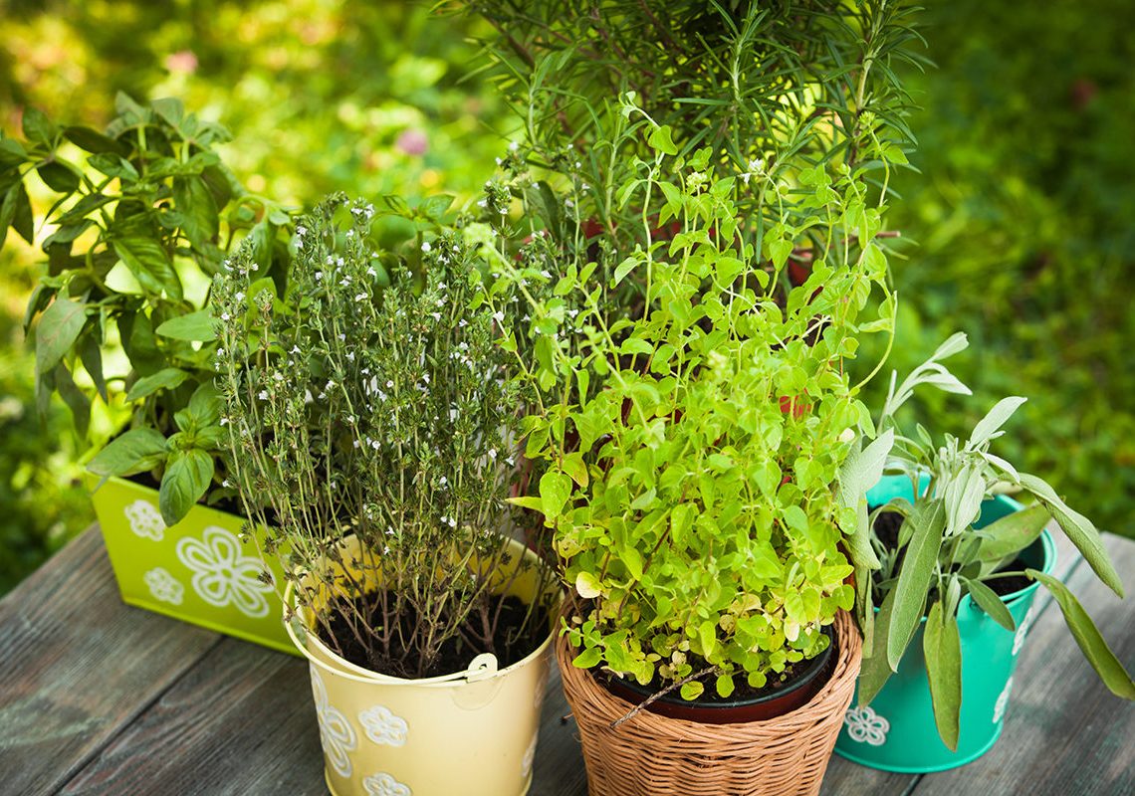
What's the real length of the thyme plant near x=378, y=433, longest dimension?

About 24.6 cm.

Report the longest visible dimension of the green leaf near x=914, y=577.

About 8.9 cm.

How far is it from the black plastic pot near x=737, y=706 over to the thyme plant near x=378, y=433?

About 22.4 cm.

